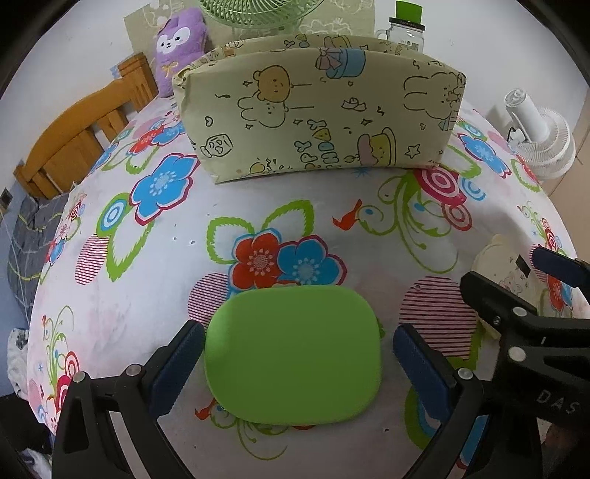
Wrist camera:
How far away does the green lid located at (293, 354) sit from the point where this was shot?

103 millimetres.

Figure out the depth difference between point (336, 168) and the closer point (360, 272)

37 millimetres.

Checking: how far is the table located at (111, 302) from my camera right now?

129 millimetres.

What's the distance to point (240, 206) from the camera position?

160 millimetres.

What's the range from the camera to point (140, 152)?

229 millimetres.

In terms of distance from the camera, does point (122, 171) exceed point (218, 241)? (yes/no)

Yes.

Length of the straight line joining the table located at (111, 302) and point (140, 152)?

216 millimetres.

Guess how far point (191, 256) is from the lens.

143 millimetres.

